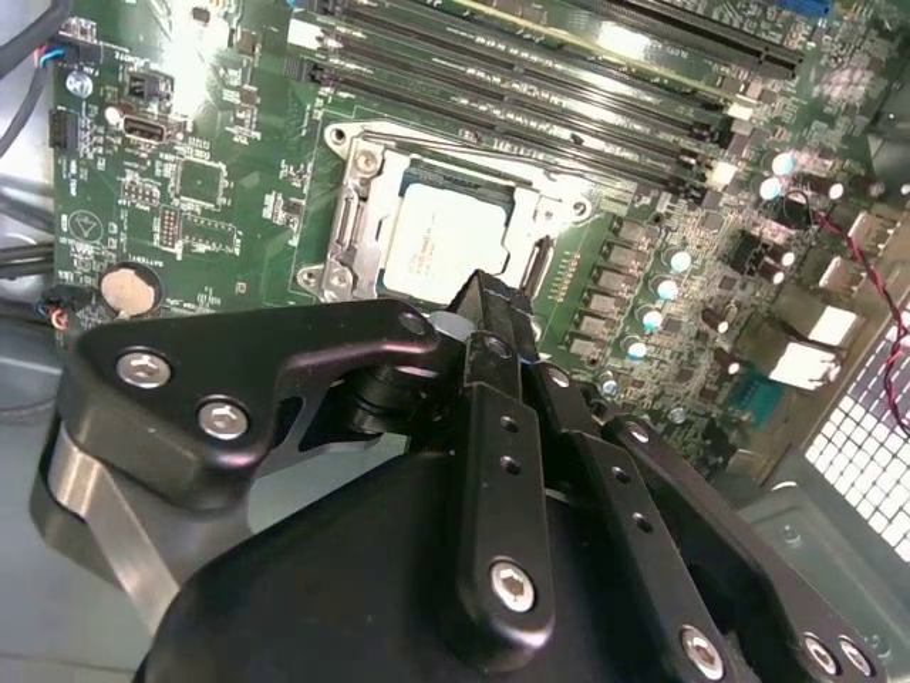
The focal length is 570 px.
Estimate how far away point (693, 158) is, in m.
0.21
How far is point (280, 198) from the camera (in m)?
0.21
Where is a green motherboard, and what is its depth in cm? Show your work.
Pixel: (260, 152)
Endpoints: (59, 227), (812, 227)
Size in pixels = 812 - 59 = 753 px
Physical size: about 28.9 cm
Depth = focal length * physical size / size in pixels = 570 * 28.9 / 753 = 21.9 cm
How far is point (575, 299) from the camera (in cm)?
23.8
